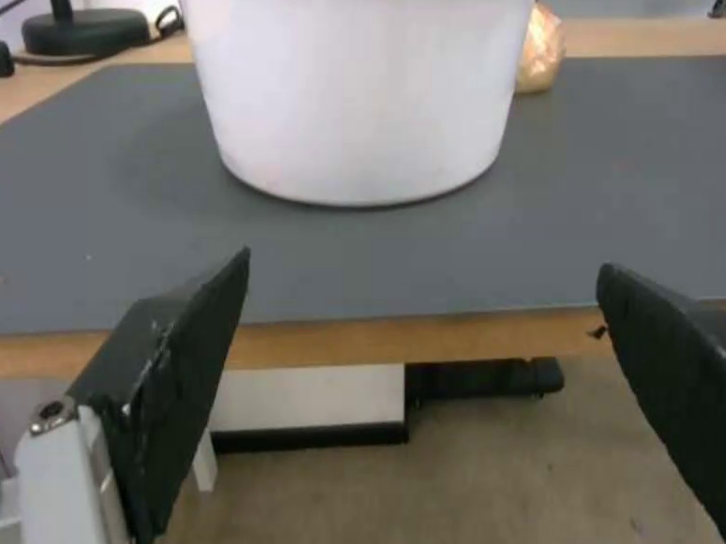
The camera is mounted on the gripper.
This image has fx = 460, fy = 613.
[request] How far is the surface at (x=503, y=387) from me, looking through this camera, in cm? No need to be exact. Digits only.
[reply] 122
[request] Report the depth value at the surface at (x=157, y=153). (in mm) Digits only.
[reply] 323
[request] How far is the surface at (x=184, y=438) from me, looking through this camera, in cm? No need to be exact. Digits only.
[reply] 10
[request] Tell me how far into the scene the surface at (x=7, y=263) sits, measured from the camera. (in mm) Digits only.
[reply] 221
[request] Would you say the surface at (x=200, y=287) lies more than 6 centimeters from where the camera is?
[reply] Yes
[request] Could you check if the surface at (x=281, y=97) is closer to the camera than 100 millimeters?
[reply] No
